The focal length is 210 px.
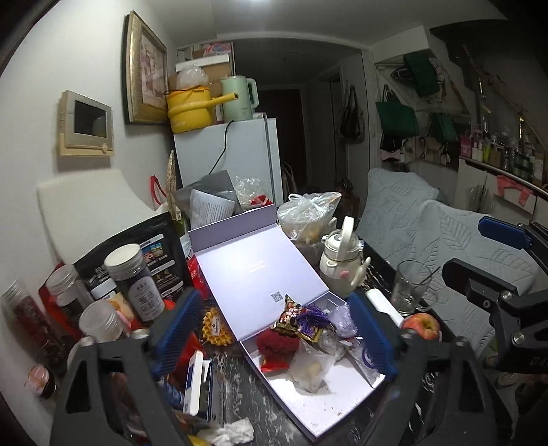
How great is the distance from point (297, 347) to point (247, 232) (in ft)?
0.972

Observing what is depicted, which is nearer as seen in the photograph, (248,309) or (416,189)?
(248,309)

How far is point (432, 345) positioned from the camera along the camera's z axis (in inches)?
2.43

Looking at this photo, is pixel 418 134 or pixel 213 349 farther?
pixel 418 134

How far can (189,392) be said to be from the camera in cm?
21.7

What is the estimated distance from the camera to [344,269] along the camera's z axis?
0.433 metres

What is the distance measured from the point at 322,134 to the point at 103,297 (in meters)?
3.533

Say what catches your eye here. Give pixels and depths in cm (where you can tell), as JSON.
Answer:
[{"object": "waffle", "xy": [215, 326], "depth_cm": 39.0}, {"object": "red fuzzy ball", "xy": [275, 342], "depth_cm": 31.4}, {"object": "purple tassel", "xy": [301, 320], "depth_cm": 35.3}, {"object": "glass", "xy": [409, 286]}, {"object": "open lavender box", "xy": [335, 408], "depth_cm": 24.5}]

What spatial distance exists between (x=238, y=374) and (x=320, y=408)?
0.165 m

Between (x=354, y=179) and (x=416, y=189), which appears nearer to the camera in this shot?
(x=416, y=189)

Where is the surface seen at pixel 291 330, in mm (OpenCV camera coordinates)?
(34, 174, 342)

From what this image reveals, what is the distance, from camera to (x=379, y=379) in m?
0.249

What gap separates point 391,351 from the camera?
0.065 meters

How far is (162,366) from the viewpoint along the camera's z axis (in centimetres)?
6.3

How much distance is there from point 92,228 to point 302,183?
391.6 centimetres

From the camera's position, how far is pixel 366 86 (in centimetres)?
147.8

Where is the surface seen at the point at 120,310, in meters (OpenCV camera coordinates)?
(-0.277, 0.141, 0.288)

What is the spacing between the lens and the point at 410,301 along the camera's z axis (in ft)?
1.200
